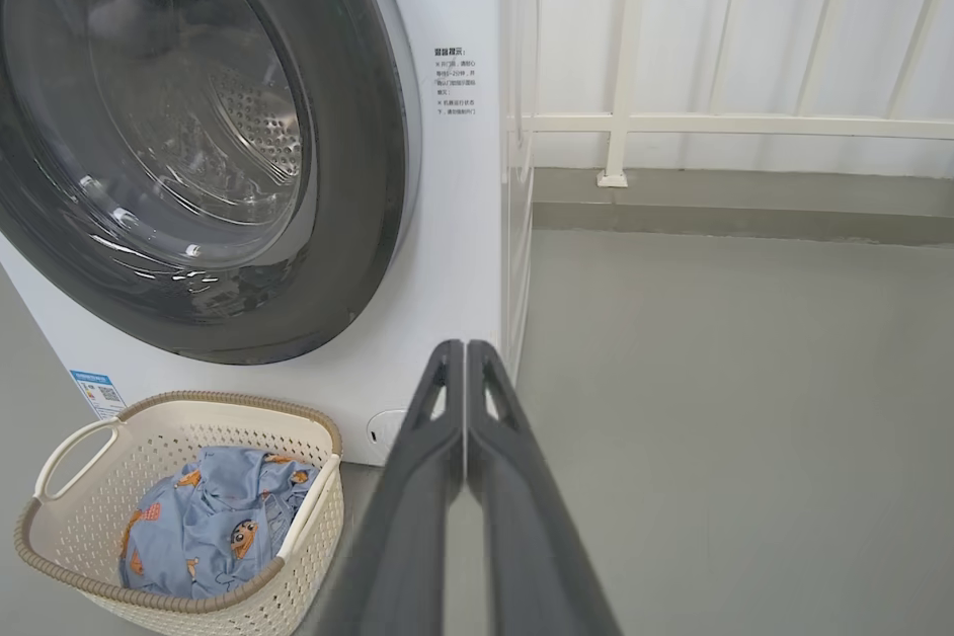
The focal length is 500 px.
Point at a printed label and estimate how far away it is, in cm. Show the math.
Pixel: (456, 67)
Edges: (456, 47), (456, 115)
Span in pixels = 115 - 47 = 68 px
Physical span ≈ 4.4 cm
Distance from the camera = focal length · physical span / span in pixels = 500 · 4.4 / 68 = 32.4 cm
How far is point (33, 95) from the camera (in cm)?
41.8
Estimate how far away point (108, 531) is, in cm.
50.6
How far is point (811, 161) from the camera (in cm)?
105.4
